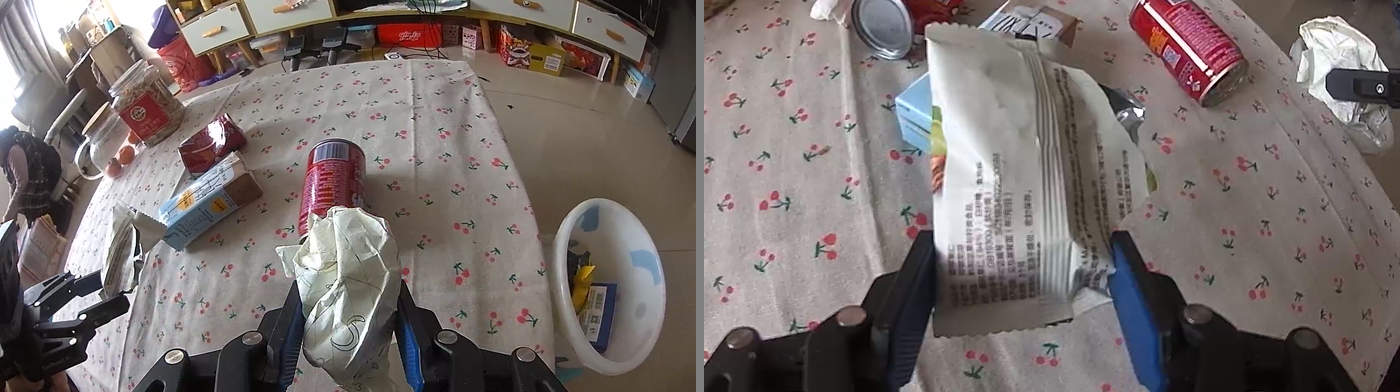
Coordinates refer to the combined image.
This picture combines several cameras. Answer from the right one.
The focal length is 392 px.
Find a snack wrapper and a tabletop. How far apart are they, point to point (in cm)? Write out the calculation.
Snack wrapper: at (1032, 188), depth: about 10.4 cm
Tabletop: at (721, 188), depth: about 16.8 cm
Difference in the image plane: about 16.9 cm
Depth difference = 16.8 - 10.4 = 6.4 cm
Straight-line distance = sqrt(difference in the image plane^2 + depth difference^2) = sqrt(16.9^2 + 6.4^2) = 18.1 cm
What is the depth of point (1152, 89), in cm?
26.4
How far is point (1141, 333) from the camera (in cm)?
7.6
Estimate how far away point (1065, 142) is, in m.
0.11
